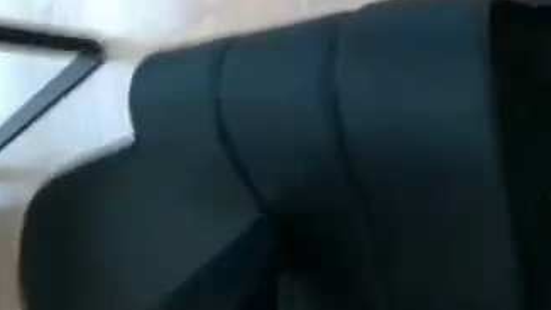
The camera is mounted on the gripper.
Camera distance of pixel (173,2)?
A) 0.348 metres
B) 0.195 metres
B)
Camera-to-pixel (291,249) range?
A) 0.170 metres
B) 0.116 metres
B)
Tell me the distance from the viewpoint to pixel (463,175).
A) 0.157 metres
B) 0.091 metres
B)
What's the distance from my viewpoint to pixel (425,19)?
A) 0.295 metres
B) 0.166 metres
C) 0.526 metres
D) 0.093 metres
D)
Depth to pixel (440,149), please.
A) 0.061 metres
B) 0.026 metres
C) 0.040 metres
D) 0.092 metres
D)
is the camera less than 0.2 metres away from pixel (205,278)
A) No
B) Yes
B)
